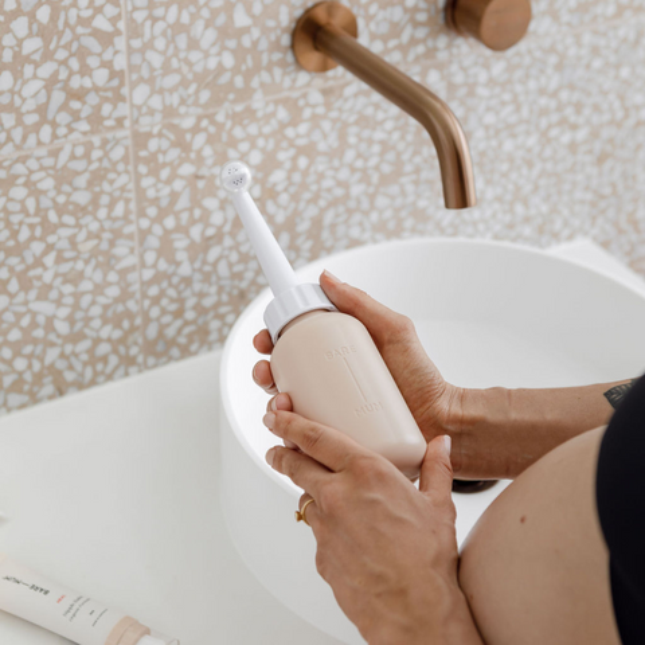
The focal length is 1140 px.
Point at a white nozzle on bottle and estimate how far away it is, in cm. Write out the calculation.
Location: (272, 257)
Opposite edges: (227, 163), (297, 316)
Size in pixels = sqrt((297 - 227)**2 + (316 - 163)**2) = 168 px
Actual size ~ 11.3 cm
Depth = focal length * actual size / size in pixels = 1140 * 11.3 / 168 = 76.7 cm
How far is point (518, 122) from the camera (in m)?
1.12
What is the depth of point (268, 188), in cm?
101.3
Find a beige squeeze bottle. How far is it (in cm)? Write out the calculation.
Location: (327, 350)
Opposite edges: (222, 169), (407, 476)
Size in pixels = sqrt((407 - 222)**2 + (476 - 169)**2) = 358 px
Actual size ~ 21.9 cm
Depth = focal length * actual size / size in pixels = 1140 * 21.9 / 358 = 69.7 cm
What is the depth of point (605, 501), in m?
0.55
